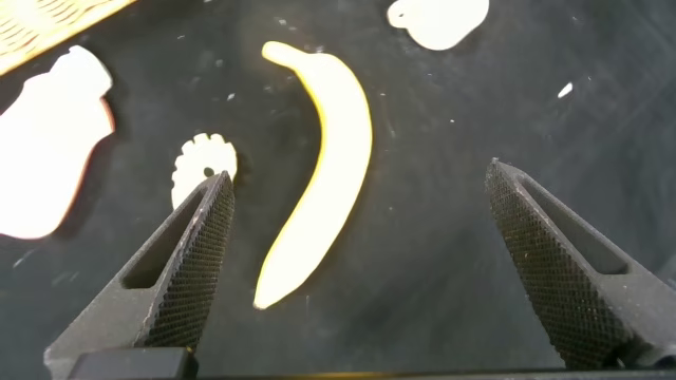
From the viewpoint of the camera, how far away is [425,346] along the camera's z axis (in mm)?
256

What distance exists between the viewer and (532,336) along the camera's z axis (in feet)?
0.91

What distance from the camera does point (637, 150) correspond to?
0.32 meters

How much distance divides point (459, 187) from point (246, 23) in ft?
0.69

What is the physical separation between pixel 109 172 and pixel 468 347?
0.29 meters

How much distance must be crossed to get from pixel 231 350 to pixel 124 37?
231mm

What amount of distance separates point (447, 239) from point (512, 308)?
8.0 cm

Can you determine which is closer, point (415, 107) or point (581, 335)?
point (581, 335)

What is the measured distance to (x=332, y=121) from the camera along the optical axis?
0.23 metres

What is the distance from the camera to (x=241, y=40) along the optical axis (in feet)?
0.84

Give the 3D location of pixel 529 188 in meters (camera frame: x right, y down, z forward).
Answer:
(0.058, 0.000, 0.099)

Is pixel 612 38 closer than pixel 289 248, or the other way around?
pixel 289 248

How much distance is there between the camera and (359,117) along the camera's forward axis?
0.24 meters

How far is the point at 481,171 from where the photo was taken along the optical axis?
0.28m

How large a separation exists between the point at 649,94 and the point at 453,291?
0.29 m

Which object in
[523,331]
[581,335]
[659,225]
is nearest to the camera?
[581,335]

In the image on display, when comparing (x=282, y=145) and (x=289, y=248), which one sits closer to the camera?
(x=289, y=248)

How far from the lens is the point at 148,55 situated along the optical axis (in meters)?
0.24

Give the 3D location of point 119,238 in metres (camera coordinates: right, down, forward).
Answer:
(-0.140, 0.033, 0.224)

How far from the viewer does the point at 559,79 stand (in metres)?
0.31

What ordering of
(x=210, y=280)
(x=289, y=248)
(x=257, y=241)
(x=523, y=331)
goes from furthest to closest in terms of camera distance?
(x=523, y=331) > (x=257, y=241) > (x=289, y=248) > (x=210, y=280)

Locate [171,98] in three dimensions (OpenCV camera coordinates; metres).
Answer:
(-0.113, -0.064, 0.241)

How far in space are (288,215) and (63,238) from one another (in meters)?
0.14
